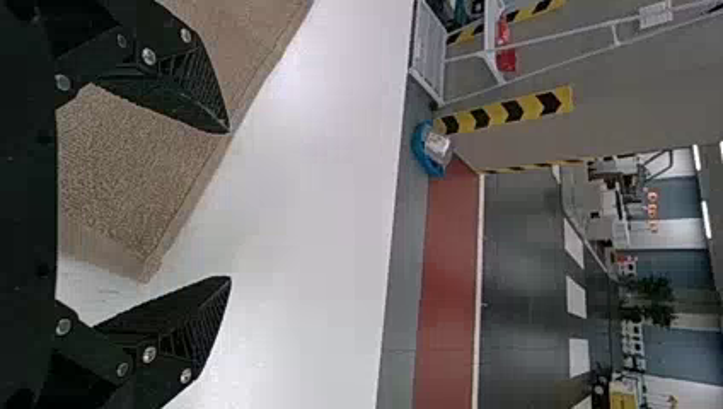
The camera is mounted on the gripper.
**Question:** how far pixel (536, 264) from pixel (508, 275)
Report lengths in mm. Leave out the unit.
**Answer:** 1113

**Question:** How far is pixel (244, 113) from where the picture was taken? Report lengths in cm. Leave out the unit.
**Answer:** 29.0

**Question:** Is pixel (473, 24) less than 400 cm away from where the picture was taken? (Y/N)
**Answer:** Y

